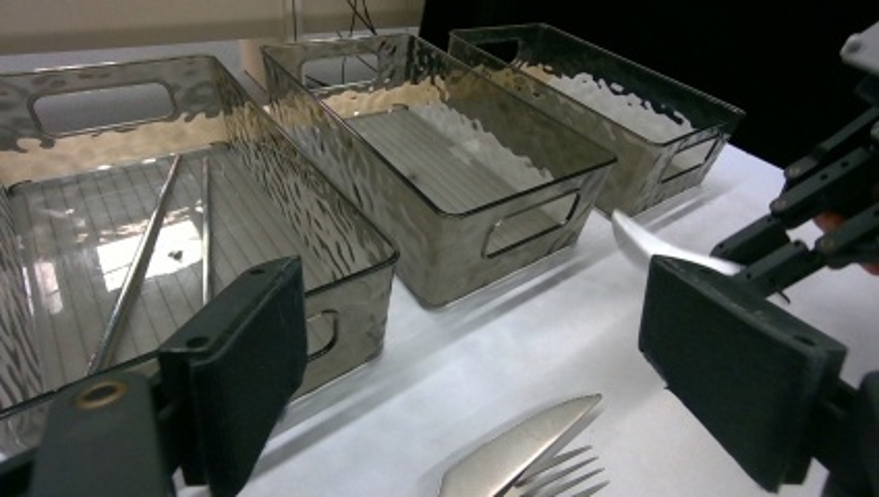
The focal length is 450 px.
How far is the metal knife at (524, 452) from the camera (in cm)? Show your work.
Real size ≈ 2.6 cm
Endpoints: (505, 426), (538, 471)
Size in the image = √((538 - 505)² + (471 - 426)²) = 56 px
Distance = focal length · real size / size in the image = 450 · 2.6 / 56 = 20.9 cm
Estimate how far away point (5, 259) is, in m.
0.241
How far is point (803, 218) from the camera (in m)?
0.247
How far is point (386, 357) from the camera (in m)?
0.253
